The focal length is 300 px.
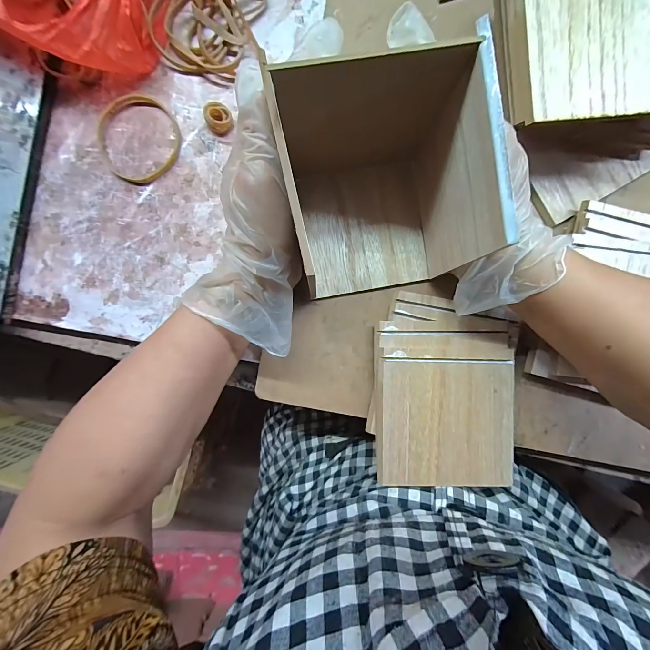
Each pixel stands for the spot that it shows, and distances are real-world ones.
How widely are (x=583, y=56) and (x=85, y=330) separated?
0.418 m

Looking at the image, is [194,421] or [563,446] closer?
[194,421]

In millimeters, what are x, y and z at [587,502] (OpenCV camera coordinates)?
(607, 411, 697)

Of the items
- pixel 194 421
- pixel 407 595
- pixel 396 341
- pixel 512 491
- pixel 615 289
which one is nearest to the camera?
pixel 407 595

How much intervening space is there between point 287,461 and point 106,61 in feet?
1.281

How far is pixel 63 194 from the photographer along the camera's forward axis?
0.252 m

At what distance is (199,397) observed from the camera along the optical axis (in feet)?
0.681

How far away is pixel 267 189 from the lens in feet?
0.556

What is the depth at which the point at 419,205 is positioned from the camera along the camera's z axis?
0.811 feet

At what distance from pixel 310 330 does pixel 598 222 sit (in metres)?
0.241

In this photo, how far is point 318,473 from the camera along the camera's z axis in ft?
1.005

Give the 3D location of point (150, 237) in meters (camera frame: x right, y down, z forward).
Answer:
(-0.144, -0.072, 0.249)

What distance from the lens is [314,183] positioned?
243 mm

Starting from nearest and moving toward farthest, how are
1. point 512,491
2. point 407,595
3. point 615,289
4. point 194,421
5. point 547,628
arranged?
point 547,628
point 407,595
point 615,289
point 194,421
point 512,491

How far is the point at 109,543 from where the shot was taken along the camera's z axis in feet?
0.561

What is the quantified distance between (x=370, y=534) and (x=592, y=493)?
845 millimetres

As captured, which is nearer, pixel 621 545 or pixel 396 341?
pixel 396 341

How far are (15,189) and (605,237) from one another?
1.525 ft

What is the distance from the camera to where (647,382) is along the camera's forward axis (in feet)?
0.532

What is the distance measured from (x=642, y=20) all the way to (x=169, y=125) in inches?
13.29

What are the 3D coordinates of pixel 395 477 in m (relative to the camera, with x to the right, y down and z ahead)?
(0.056, 0.120, 0.238)

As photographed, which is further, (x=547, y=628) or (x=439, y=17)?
(x=439, y=17)

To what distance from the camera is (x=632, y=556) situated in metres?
0.689
